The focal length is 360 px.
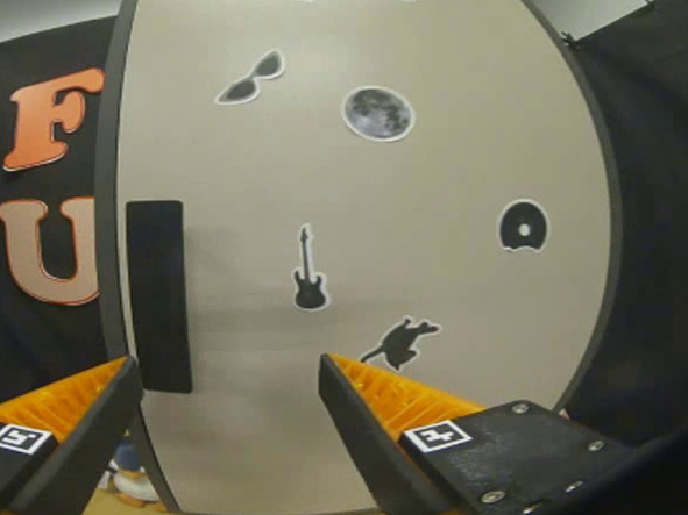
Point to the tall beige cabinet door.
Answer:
[366, 258]

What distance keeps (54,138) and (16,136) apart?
0.10 meters

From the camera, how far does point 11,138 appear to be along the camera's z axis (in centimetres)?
48.1

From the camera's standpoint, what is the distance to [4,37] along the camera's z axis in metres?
0.41

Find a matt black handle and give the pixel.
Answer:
(158, 297)

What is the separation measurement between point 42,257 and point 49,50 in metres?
0.61

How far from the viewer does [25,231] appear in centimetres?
55.3

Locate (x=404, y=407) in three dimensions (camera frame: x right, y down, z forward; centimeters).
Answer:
(2.5, 5.7, 10.9)

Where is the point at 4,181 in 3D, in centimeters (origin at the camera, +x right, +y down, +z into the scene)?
(-74.8, -19.6, 49.4)

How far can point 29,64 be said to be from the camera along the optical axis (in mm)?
441

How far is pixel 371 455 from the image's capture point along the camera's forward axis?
0.09m

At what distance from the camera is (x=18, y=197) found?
52.6cm

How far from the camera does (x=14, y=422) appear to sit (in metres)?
0.06

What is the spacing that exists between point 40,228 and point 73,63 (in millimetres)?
477

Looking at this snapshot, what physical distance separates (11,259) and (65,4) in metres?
0.92

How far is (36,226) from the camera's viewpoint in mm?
568
